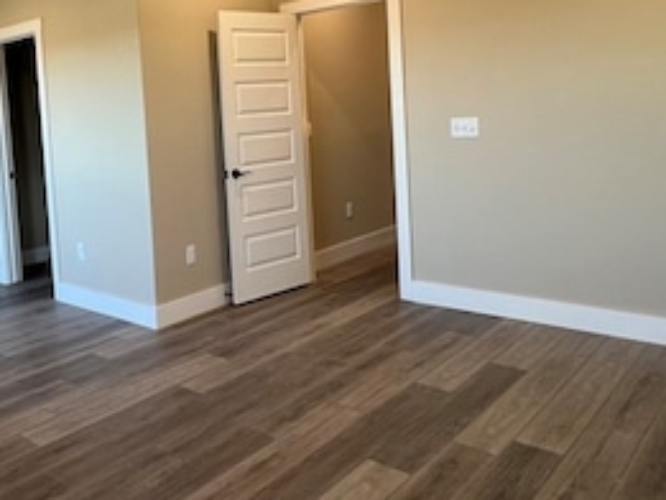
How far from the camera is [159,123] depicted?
404 centimetres

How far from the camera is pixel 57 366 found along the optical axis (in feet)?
11.7

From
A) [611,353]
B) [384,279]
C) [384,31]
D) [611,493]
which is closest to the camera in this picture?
[611,493]

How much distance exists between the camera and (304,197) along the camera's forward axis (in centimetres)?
508

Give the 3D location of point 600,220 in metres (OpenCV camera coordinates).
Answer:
(1.38, -0.21, 4.11)

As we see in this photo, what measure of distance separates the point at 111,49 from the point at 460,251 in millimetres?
2607

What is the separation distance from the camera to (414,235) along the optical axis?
15.4 ft

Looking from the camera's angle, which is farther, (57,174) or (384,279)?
(384,279)

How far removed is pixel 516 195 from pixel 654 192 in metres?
0.67

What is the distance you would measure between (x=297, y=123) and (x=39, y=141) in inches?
110

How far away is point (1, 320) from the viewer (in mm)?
4302

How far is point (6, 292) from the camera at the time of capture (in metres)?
5.00

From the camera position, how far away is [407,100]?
452 cm

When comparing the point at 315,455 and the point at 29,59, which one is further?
the point at 29,59

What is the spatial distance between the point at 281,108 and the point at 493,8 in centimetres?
152

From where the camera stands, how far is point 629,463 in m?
2.90

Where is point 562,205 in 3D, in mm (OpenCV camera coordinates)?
(1223, -298, 4193)

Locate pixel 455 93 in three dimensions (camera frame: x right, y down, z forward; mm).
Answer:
(714, -1013, 4351)

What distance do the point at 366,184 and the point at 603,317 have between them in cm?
251

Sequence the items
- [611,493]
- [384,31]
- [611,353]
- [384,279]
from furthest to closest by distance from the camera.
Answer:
[384,31]
[384,279]
[611,353]
[611,493]

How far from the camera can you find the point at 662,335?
408 cm

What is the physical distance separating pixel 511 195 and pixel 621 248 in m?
0.61

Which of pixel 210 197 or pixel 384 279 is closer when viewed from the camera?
pixel 210 197
